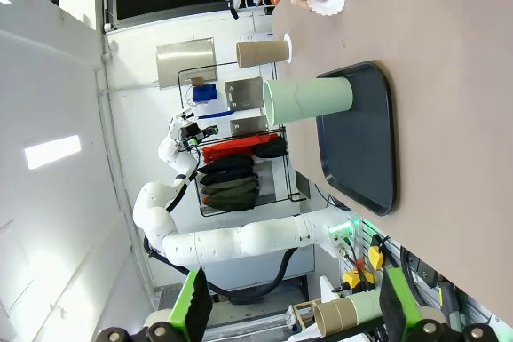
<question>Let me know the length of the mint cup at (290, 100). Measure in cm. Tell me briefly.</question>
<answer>It's about 17.1 centimetres long.</answer>
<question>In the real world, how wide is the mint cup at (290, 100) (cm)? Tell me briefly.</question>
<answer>About 6.7 centimetres.</answer>
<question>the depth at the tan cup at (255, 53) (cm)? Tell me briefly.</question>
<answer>Depth: 89.7 centimetres.</answer>
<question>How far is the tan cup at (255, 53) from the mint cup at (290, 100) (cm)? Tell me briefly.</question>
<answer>Best guess: 45.0 centimetres.</answer>
